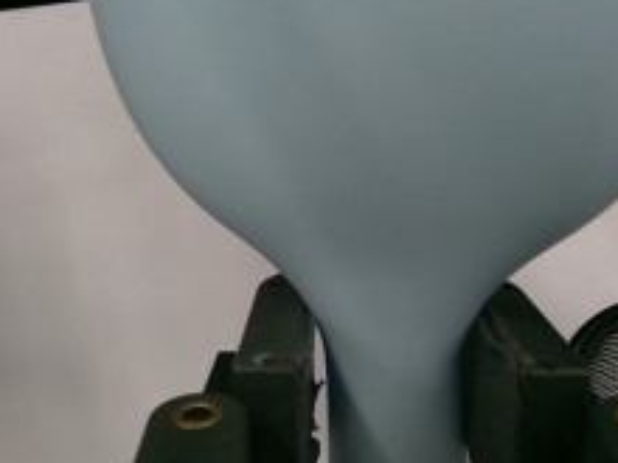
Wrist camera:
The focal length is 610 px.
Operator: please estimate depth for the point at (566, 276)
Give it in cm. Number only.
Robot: 31.0
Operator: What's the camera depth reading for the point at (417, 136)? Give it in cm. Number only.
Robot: 7.2
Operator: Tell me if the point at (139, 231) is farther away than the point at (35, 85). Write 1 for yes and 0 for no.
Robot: 0
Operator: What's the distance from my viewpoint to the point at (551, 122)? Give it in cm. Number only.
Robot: 7.2
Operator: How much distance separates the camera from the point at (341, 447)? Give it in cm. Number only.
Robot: 8.6
